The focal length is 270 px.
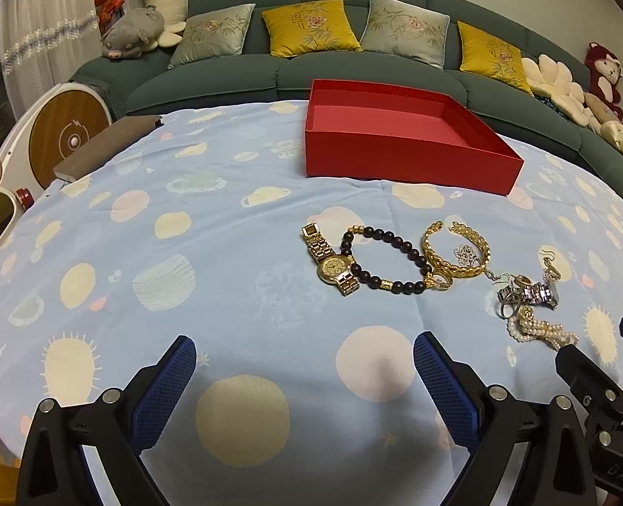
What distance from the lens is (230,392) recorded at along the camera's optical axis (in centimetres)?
12.8

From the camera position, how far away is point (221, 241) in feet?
0.668

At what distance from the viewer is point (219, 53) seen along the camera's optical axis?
98.4cm

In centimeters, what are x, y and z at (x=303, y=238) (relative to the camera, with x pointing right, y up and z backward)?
(-0.6, 1.1, -20.5)

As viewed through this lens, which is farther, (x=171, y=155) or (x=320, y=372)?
(x=171, y=155)

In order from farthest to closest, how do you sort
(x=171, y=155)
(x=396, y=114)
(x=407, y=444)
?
1. (x=396, y=114)
2. (x=171, y=155)
3. (x=407, y=444)

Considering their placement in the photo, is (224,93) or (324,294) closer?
(324,294)

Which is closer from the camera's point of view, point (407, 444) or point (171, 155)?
point (407, 444)

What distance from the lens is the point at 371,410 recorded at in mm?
122

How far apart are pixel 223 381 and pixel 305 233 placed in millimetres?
119

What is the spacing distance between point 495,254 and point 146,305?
27.8 cm

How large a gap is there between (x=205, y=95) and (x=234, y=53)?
1.272ft

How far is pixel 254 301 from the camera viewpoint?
0.554ft

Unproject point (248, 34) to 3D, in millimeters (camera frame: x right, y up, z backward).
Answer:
(-317, 1137, -1034)

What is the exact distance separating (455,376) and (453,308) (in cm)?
9.9

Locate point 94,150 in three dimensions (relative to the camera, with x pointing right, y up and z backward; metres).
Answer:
(-0.385, 0.189, -0.340)

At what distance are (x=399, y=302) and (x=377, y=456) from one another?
0.316 feet

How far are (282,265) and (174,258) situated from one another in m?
0.084

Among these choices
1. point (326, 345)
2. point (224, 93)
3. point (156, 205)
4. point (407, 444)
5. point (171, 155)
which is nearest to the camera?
point (407, 444)

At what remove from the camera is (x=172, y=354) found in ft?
0.298

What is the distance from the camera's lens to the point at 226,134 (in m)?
0.340

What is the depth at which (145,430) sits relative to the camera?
0.058m

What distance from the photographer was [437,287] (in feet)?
0.571
